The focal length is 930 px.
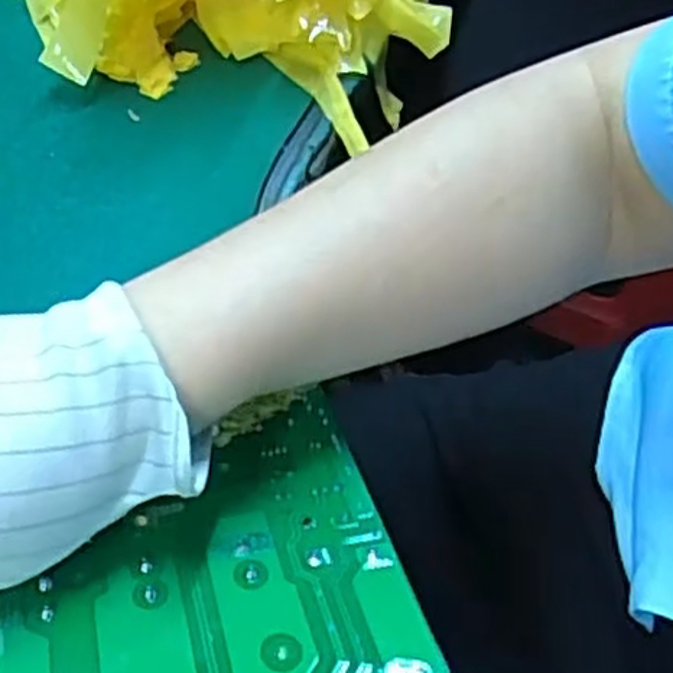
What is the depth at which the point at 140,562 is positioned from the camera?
0.969 ft

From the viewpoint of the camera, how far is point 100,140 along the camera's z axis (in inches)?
18.16

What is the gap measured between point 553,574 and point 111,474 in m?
0.306

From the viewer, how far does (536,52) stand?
33.90 inches

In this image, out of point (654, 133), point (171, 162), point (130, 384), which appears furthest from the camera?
point (171, 162)

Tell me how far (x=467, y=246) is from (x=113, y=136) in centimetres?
22.4

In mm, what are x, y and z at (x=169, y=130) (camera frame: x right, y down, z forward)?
(-87, -107, 471)

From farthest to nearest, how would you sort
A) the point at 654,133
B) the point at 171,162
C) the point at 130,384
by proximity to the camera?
1. the point at 171,162
2. the point at 654,133
3. the point at 130,384

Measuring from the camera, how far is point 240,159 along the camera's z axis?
46.5 centimetres

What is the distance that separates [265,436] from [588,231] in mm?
138

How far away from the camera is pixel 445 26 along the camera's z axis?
0.541 meters

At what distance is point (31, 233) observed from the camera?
1.382 ft

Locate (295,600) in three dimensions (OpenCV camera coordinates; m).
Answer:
(-0.014, 0.075, 0.291)

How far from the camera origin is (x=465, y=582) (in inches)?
20.25

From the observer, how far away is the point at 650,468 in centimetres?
44.9

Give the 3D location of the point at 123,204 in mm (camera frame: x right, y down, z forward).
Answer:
(-103, -64, 440)

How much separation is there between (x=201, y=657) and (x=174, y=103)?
302 mm

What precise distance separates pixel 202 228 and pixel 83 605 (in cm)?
20.1

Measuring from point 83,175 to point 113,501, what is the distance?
221 millimetres

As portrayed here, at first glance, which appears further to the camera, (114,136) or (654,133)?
(114,136)

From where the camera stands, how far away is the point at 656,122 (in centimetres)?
31.9

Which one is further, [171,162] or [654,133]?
[171,162]
